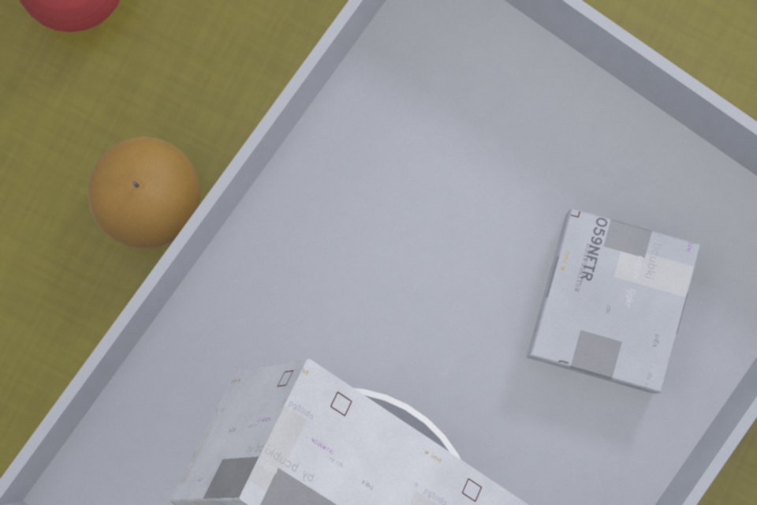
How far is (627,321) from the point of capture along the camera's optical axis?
36.65 inches

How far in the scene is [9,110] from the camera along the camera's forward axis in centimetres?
97.4

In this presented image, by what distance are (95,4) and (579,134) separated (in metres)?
0.281

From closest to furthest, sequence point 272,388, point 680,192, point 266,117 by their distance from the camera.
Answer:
point 272,388 → point 266,117 → point 680,192

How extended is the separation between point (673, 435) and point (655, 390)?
1.56 inches

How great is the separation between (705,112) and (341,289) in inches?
8.80

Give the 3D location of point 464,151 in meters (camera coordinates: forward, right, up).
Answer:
(0.969, 0.049, 0.058)

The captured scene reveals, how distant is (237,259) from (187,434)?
10.2 cm

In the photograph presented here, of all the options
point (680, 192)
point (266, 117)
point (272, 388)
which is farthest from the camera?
point (680, 192)

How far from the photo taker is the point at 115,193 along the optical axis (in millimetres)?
914

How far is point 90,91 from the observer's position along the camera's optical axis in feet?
3.200

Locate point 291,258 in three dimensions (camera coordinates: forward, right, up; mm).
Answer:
(963, -49, -3)

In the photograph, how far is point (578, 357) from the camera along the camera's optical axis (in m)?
0.929

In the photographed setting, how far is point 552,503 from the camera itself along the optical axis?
0.949 m

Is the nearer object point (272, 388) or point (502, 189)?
point (272, 388)

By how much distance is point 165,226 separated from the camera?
3.024 feet

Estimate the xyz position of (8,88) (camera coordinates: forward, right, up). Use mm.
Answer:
(975, -212, 94)

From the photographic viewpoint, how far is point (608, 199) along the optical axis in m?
0.967

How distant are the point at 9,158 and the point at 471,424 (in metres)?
0.302

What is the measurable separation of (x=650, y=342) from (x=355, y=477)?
0.218 m

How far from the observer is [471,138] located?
97.0 centimetres

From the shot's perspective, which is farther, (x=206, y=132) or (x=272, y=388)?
(x=206, y=132)
